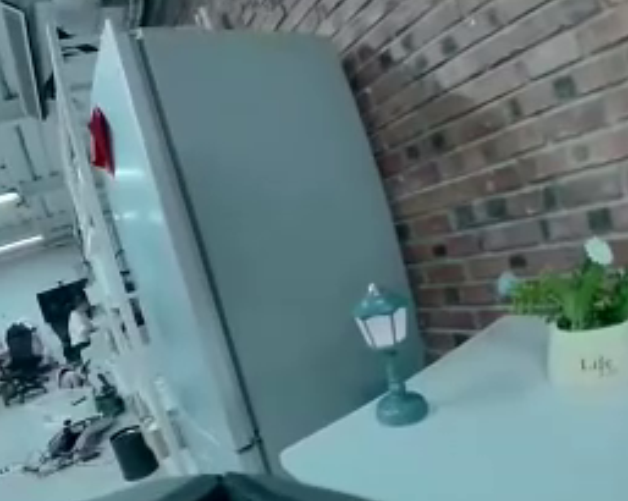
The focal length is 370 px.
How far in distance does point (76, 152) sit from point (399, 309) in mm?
1045

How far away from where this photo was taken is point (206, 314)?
0.599 metres

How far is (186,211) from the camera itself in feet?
2.013

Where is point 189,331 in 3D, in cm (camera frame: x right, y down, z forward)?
(-22.1, 14.5, 62.5)

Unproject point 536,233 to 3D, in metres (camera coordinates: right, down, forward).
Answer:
(0.440, -0.040, 0.719)

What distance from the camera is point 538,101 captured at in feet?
2.138

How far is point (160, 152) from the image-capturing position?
59.1cm

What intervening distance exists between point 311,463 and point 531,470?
25.5cm

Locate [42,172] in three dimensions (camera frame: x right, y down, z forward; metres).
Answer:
(-2.735, -0.900, 3.144)

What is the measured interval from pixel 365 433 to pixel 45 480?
2515mm

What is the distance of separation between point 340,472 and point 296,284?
38.4 cm

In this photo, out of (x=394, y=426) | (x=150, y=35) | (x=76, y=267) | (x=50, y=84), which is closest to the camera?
(x=394, y=426)

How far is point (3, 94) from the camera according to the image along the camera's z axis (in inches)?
86.37

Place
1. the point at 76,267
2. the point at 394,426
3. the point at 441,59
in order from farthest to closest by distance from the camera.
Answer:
1. the point at 76,267
2. the point at 441,59
3. the point at 394,426

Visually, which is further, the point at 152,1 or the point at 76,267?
the point at 76,267

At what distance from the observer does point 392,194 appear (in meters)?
0.978

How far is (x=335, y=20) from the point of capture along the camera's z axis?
0.953m

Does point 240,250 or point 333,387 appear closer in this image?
point 240,250

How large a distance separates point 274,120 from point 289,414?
0.590 m

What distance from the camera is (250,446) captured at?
0.608m

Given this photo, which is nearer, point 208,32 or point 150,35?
point 150,35

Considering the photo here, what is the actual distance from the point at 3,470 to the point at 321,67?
3292 millimetres

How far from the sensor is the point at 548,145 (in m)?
0.660
